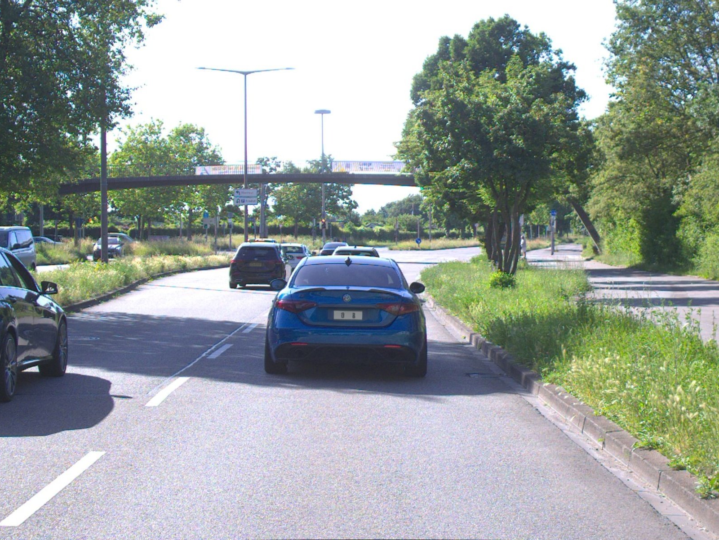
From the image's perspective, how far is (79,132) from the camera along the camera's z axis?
35.5 meters

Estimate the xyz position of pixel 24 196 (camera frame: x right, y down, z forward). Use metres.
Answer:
(-7.02, -1.53, 32.31)

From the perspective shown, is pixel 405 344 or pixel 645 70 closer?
pixel 405 344

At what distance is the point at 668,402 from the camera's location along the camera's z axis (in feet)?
36.5

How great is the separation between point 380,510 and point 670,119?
60.6 metres

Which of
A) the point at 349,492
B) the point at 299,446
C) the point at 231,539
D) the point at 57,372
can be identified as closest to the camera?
the point at 231,539

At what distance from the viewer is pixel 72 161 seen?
31013 millimetres

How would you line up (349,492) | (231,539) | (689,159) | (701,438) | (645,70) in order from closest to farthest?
(231,539)
(349,492)
(701,438)
(645,70)
(689,159)

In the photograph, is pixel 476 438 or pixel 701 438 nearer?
pixel 701 438

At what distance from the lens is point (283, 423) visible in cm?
1326

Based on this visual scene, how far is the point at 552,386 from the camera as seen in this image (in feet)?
52.0

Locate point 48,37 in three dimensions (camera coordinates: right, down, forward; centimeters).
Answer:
(-613, -455, 3034)

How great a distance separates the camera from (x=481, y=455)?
1151 centimetres

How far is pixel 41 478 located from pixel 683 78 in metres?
59.1

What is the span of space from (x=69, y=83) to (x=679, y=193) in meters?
48.8

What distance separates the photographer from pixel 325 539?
8.28 m

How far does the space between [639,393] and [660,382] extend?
1.45 m

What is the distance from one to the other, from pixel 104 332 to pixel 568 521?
17.3 metres

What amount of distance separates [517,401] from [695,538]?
732 centimetres

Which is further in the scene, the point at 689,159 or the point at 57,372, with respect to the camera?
the point at 689,159

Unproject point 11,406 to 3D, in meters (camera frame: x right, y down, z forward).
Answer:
(-3.16, 1.23, 14.02)

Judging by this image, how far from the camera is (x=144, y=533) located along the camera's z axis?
8.17 m

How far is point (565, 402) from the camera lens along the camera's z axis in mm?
14846
